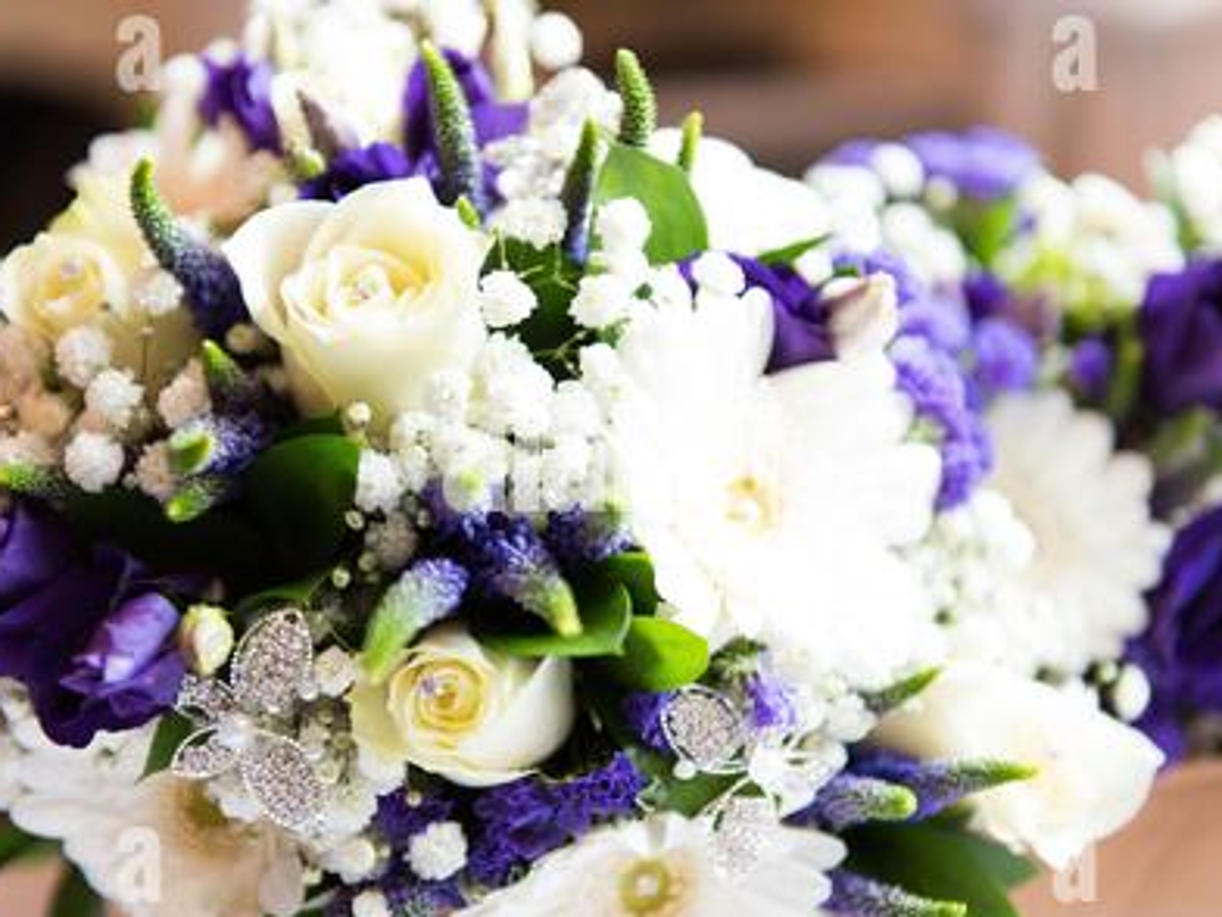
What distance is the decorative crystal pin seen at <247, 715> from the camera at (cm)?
about 56.1 cm
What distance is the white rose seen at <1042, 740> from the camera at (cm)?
about 62.6 cm
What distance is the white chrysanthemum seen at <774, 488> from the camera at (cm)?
about 59.1 cm
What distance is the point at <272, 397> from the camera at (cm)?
about 57.9 cm
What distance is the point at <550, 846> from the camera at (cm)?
about 58.5 cm
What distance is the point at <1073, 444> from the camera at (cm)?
about 69.6 cm
